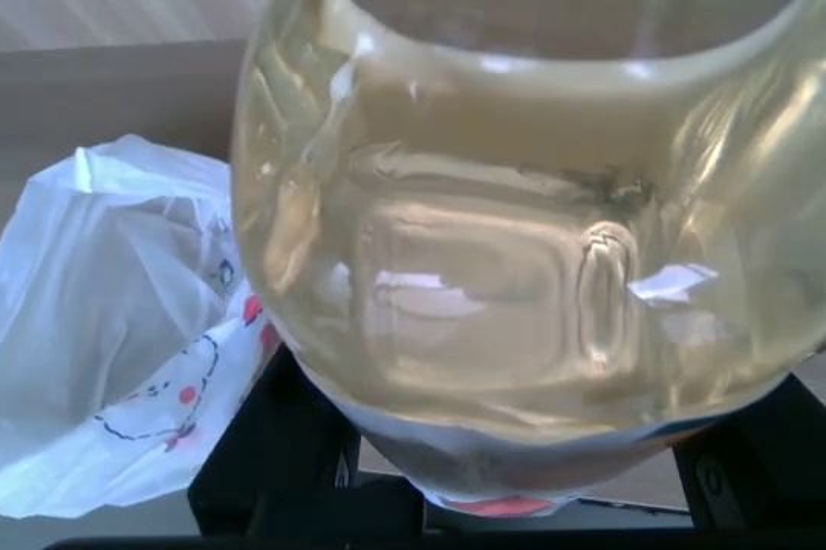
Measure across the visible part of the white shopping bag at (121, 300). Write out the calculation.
True size ≈ 29.1 cm
Edge pixels: (121, 139), (121, 504)
Size in the image = 504 - 139 = 365 px
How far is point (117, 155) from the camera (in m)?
0.387
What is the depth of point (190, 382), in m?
0.391
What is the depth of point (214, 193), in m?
0.425
